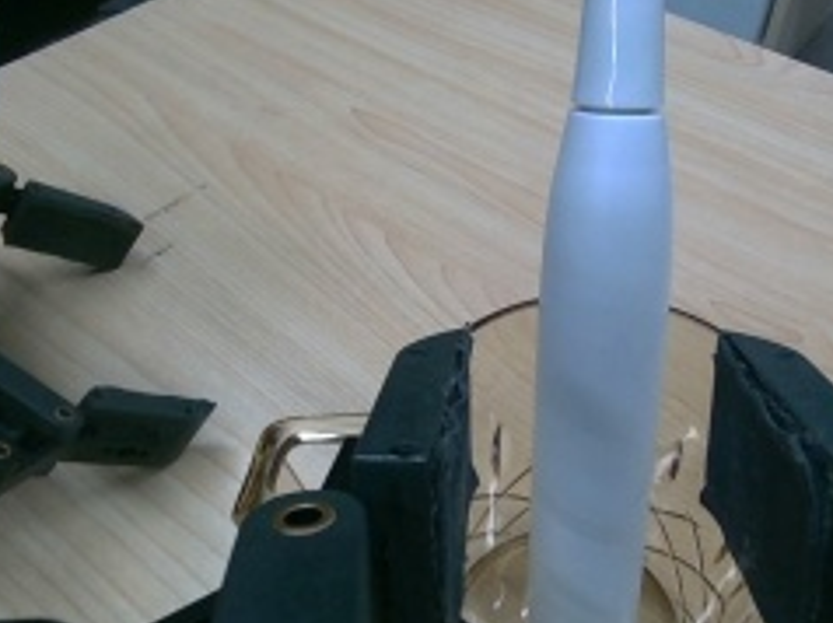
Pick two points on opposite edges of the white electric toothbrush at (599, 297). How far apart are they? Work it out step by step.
Actual size ~ 2.2 cm
Edge pixels: (540, 293), (666, 303)
Size in pixels = sqrt((666 - 540)**2 + (303 - 293)**2) = 126 px
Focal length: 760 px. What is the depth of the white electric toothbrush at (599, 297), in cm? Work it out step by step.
Depth = focal length * actual size / size in pixels = 760 * 2.2 / 126 = 13.3 cm
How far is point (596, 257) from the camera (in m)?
0.12
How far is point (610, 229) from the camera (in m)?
0.12
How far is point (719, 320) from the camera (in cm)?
29.0
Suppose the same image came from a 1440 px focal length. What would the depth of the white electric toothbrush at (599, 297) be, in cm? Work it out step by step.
Depth = focal length * actual size / size in pixels = 1440 * 2.2 / 126 = 25.1 cm
